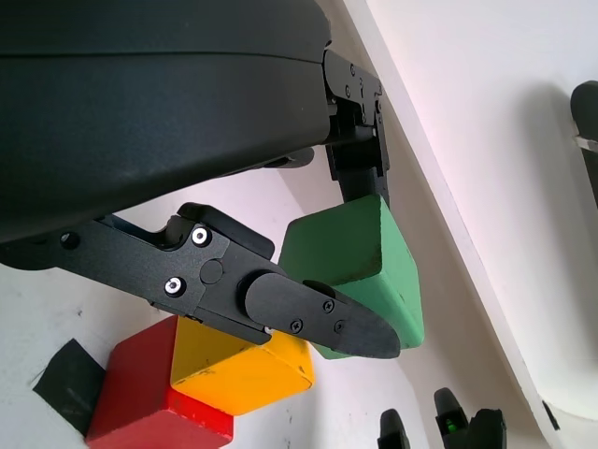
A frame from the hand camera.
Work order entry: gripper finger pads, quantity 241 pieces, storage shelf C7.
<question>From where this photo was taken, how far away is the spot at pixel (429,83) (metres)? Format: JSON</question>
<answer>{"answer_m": 0.713}</answer>
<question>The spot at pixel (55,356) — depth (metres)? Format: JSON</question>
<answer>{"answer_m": 0.161}</answer>
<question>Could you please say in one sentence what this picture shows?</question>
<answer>The picture shows a black robotic gripper with a green block between its fingers, above a yellow block and a red block on a pale surface.</answer>
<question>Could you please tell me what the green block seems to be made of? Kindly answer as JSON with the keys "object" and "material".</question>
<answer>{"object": "green block", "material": "painted wood"}</answer>
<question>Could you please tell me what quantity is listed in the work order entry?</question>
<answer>The listed quantity is 241 pieces.</answer>
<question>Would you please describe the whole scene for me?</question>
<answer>A black robotic gripper reaches over a pale surface, with a green block between its fingers. Beneath it are a yellow block and a red block, with a dark patch lying beside the red one. Along the right is a white raised edge or panel, and parts of other black devices show at the right and bottom of the view.</answer>
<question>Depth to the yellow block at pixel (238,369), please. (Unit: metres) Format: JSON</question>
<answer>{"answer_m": 0.149}</answer>
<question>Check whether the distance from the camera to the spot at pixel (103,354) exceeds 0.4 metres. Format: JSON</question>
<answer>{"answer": false}</answer>
